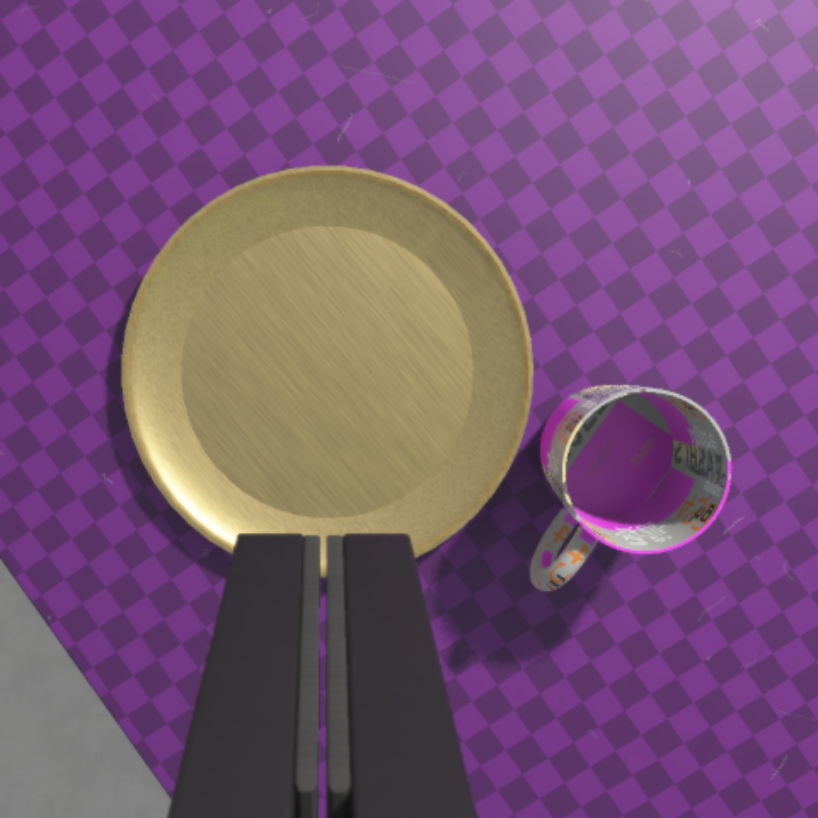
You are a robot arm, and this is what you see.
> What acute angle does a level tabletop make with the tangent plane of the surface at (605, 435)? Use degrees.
0
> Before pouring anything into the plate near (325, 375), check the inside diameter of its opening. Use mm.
197
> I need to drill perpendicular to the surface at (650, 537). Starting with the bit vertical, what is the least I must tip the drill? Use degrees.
89
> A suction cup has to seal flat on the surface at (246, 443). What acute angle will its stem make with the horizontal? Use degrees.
90
